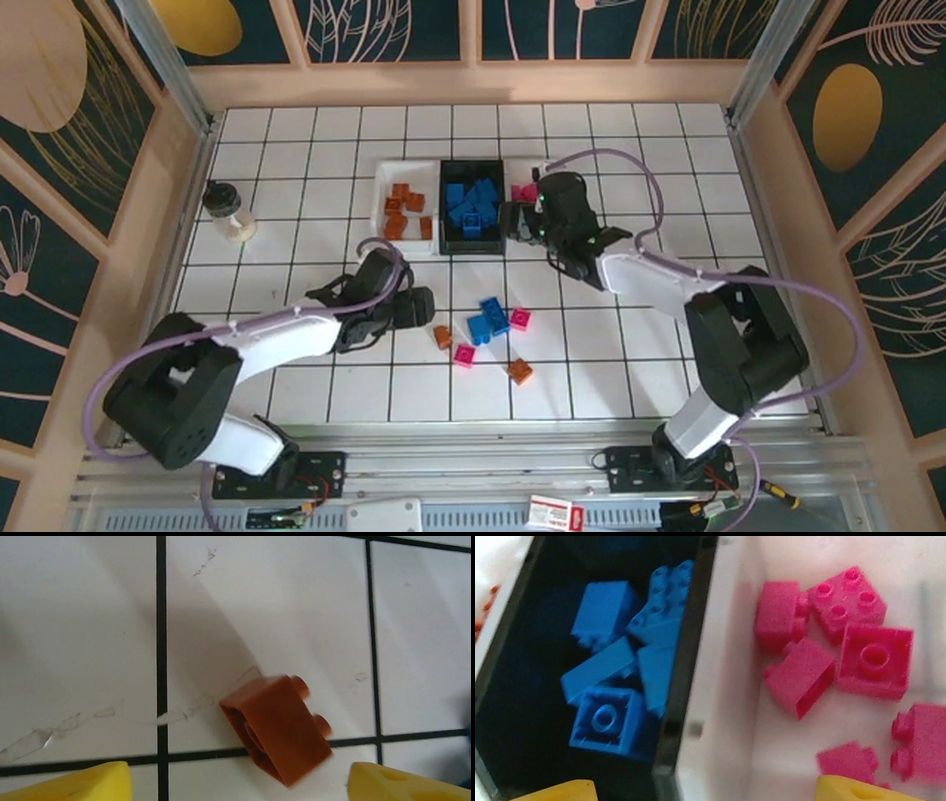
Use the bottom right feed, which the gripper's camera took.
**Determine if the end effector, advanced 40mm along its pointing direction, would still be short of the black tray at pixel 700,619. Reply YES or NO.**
YES

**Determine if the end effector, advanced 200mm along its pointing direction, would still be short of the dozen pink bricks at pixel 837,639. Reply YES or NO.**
NO

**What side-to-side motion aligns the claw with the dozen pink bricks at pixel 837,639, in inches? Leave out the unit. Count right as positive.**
+2.9

